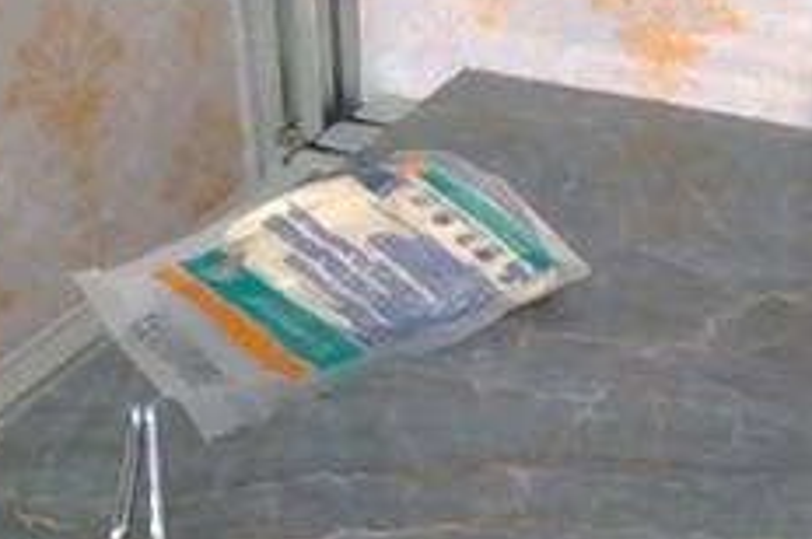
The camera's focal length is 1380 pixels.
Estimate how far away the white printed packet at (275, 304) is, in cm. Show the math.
True size: about 12.4 cm
Edges: (133, 360), (527, 205)
Apparent size = sqrt((527 - 133)^2 + (360 - 205)^2) = 423 px
Distance from the camera = focal length * true size / apparent size = 1380 * 12.4 / 423 = 40.5 cm
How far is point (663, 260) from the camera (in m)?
0.42
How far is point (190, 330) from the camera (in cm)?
37.4
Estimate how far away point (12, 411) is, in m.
0.34
